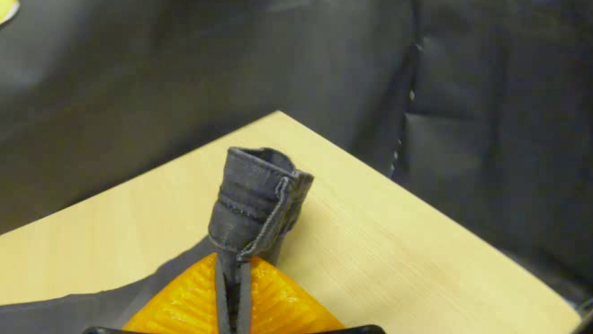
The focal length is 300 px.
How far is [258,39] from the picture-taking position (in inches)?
18.84

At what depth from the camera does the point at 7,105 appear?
256 millimetres

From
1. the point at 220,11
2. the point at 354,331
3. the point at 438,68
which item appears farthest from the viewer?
the point at 438,68

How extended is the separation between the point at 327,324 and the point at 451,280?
0.631 ft

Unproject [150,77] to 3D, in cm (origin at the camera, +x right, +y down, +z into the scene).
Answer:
(-22.4, -15.7, 39.2)

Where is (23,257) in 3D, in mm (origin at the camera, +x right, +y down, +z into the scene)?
(-436, 194, 305)

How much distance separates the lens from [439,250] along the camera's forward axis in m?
0.249

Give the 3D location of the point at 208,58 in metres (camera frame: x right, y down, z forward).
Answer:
(-0.143, -0.206, 0.441)

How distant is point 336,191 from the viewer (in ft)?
1.165

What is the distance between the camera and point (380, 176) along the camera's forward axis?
359 mm

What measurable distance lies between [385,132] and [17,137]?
0.841 m

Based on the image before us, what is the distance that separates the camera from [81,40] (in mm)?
286

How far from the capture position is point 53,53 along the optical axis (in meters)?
0.269

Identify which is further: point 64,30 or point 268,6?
point 268,6

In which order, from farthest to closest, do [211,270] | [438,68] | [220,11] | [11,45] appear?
[438,68] → [220,11] → [11,45] → [211,270]

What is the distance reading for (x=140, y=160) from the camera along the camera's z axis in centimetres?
45.9

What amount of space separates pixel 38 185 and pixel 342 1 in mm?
709

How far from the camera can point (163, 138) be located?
0.464 metres

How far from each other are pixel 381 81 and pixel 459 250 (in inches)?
20.88

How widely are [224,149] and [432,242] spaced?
36.2cm

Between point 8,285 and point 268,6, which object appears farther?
point 268,6

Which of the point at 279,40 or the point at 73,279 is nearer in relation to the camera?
the point at 73,279

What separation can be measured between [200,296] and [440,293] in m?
0.216
